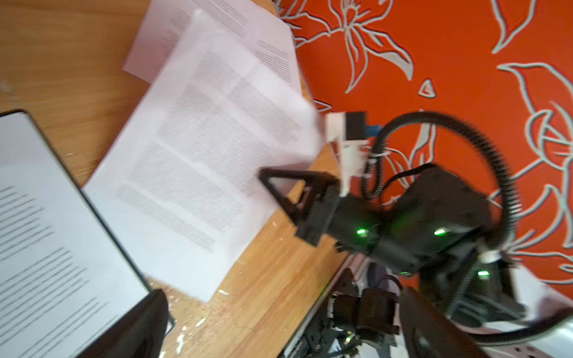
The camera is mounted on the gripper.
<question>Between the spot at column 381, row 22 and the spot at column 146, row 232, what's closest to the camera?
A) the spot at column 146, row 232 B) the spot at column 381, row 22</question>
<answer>A</answer>
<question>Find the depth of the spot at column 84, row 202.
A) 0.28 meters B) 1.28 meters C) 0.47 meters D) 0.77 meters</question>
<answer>A</answer>
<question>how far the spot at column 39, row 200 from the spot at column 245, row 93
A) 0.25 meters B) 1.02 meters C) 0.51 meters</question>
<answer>A</answer>
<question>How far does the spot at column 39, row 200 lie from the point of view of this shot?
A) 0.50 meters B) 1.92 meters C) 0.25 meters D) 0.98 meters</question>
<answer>C</answer>
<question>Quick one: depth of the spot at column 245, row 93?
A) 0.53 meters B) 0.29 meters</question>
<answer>B</answer>
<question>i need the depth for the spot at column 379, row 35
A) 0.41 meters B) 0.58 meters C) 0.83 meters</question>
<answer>B</answer>
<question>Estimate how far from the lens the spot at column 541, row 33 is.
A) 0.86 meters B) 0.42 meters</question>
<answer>B</answer>
